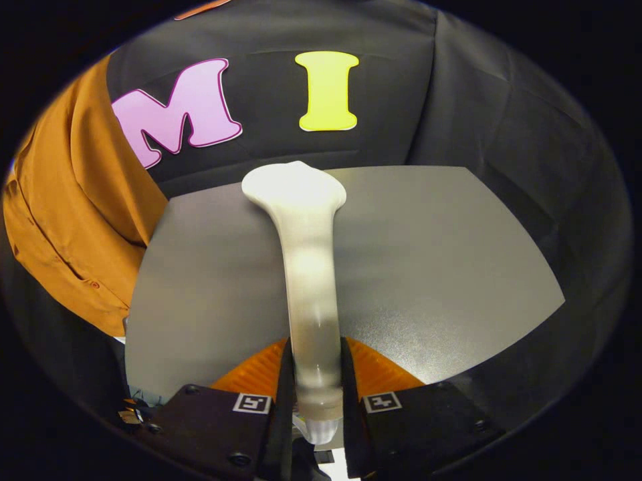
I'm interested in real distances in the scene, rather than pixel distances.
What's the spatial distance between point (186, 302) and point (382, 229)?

Approximately 0.224 m.

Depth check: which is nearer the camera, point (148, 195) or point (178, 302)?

Point (178, 302) is nearer the lens.

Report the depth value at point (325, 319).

0.136 m, roughly.

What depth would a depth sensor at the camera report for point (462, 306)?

Depth: 0.169 m.

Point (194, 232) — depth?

0.241 m, roughly.

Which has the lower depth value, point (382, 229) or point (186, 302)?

The nearer one is point (186, 302).

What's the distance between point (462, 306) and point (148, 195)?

Around 0.407 m.

